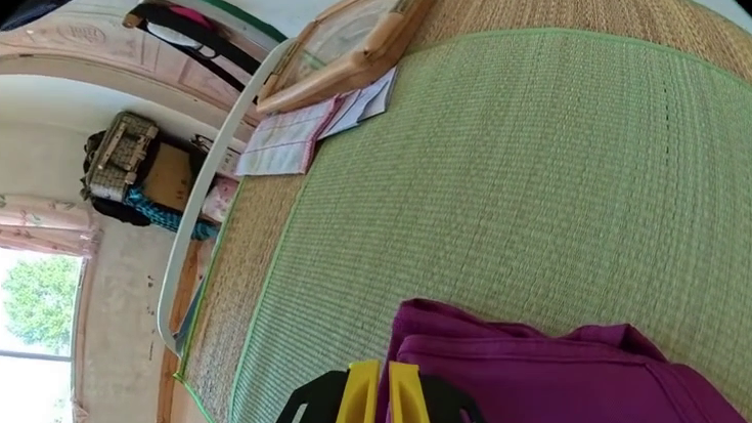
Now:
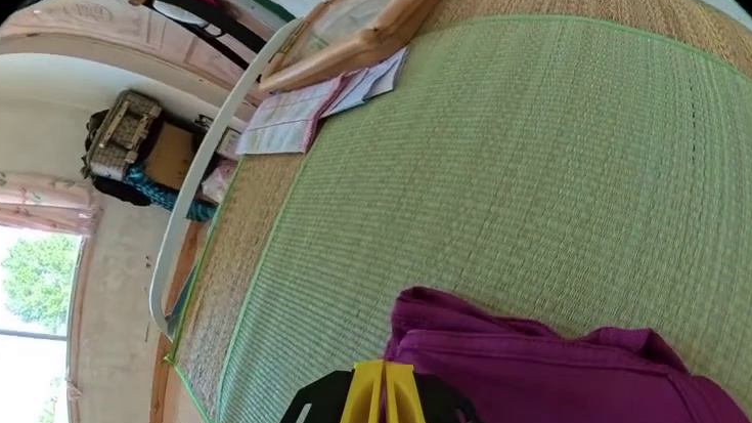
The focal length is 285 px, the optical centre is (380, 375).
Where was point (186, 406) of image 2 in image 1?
[195, 422]
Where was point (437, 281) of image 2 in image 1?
[434, 292]
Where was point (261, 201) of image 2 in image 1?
[264, 221]
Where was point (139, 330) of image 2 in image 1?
[143, 349]
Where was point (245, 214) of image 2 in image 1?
[248, 234]
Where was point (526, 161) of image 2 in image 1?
[510, 176]
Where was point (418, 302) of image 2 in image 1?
[417, 311]
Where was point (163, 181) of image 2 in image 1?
[162, 201]
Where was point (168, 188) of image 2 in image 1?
[167, 208]
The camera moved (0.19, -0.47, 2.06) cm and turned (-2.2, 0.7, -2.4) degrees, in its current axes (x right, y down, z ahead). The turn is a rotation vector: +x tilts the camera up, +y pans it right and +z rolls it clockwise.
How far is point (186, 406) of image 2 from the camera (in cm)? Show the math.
Same point in image 1: (195, 422)
Lens distortion: too large to triangulate
Depth ≈ 199.6 cm
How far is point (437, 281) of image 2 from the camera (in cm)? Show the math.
Same point in image 1: (434, 292)
Lens distortion: small
Without the rotation = (434, 292) rotated by (2.2, -0.7, 2.4) degrees = (435, 282)
Parallax in x = 435 − 437 = -2 px, too small to triangulate
Depth ≈ 22.1 cm
